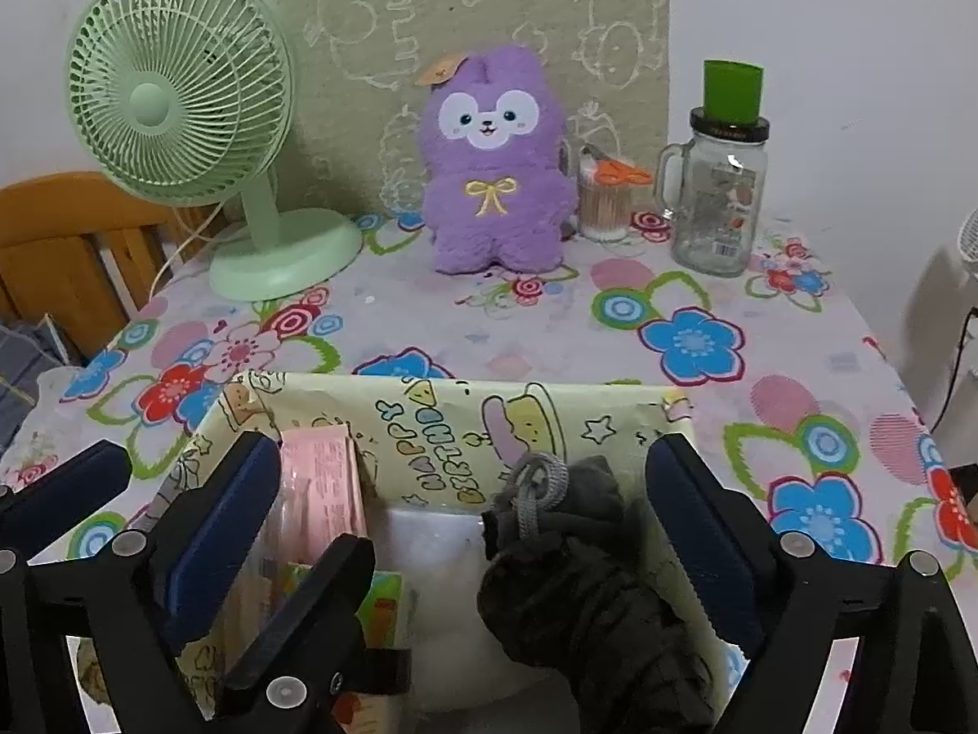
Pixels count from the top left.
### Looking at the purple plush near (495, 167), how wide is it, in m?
0.125 metres, roughly.

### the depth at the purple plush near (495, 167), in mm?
Around 424 millimetres.

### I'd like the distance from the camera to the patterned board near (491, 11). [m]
Roughly 0.452 metres.

